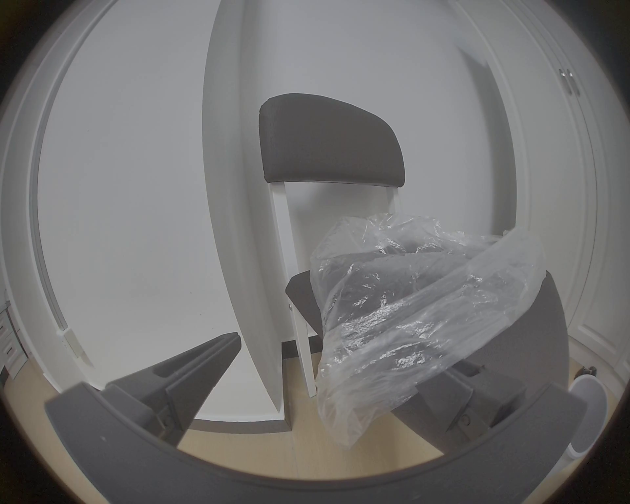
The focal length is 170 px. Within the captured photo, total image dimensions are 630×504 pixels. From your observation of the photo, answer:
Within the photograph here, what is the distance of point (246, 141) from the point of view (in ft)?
1.349

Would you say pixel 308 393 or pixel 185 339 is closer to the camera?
pixel 185 339

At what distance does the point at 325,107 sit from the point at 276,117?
0.393 feet

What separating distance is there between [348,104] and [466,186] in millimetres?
683

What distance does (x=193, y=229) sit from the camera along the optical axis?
0.190 m

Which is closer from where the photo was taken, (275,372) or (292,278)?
(292,278)

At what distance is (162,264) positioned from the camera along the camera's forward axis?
0.189m

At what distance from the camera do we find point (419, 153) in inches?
20.46

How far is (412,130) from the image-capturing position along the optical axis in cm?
49.4

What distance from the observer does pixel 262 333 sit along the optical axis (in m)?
0.366

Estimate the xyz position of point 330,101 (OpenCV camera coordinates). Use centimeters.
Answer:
(3.5, -33.2, 29.7)

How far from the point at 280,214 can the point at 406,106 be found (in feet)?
2.140

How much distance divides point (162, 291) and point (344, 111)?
1.604 feet

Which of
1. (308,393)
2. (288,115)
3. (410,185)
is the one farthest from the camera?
(410,185)

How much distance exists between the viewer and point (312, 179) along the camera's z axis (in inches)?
12.00

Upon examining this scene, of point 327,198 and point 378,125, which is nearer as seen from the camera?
point 378,125

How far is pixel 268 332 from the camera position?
44.4 centimetres

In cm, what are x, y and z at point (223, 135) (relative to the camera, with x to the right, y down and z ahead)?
(-16.8, -21.6, 25.0)

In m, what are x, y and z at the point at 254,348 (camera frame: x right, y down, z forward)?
(-0.113, 0.178, 0.281)

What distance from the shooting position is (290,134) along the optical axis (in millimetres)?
259

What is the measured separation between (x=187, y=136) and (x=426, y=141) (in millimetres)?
751

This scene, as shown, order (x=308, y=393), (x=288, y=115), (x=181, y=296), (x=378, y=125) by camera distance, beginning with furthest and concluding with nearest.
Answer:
(x=308, y=393) > (x=378, y=125) > (x=288, y=115) > (x=181, y=296)

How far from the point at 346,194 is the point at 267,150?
0.310 meters
